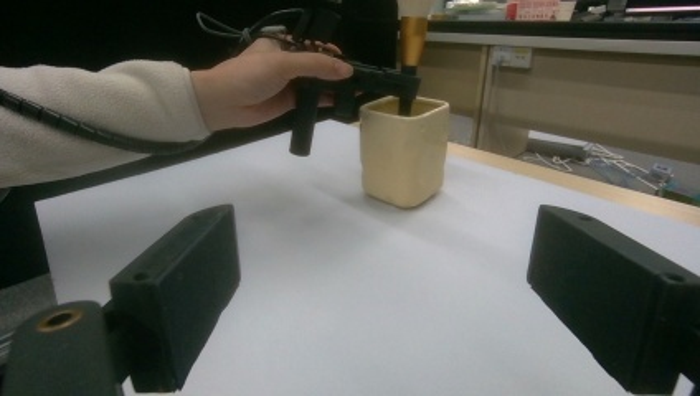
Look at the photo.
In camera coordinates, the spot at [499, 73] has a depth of 163.0 centimetres.
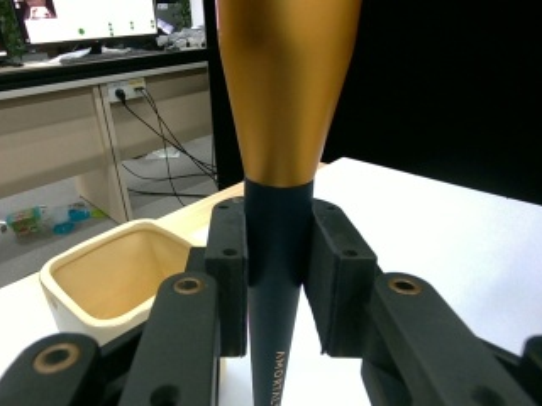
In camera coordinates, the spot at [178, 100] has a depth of 172.9 centimetres.
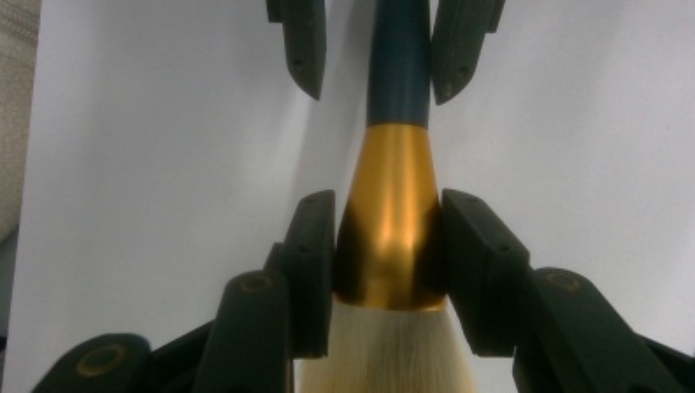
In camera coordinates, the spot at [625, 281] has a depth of 18.1 centimetres.
